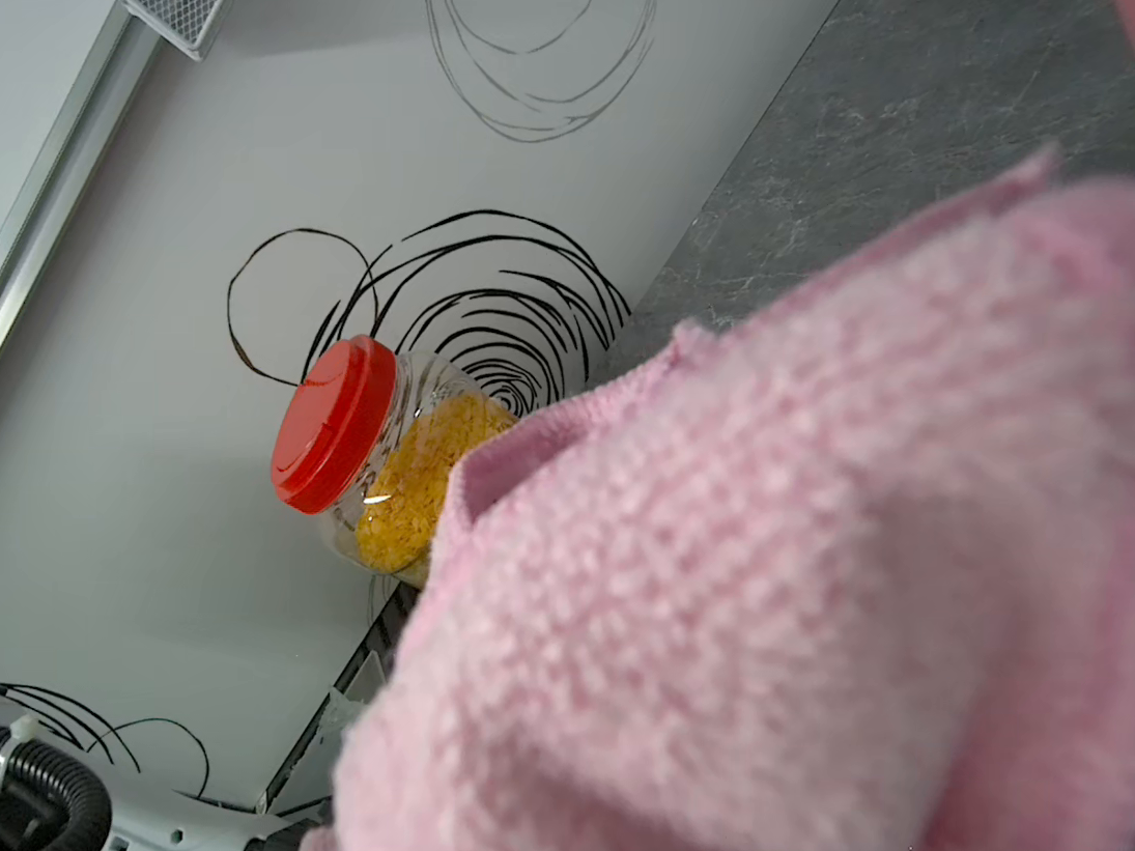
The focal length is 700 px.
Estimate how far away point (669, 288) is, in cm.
54.6
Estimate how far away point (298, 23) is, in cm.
48.6
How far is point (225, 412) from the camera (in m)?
0.566
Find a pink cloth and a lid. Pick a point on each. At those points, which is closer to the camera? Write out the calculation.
Pink cloth: at (764, 747), depth ≈ 4.2 cm
Lid: at (336, 415), depth ≈ 39.3 cm
Comparison: 4.2 < 39.3
Closer: pink cloth
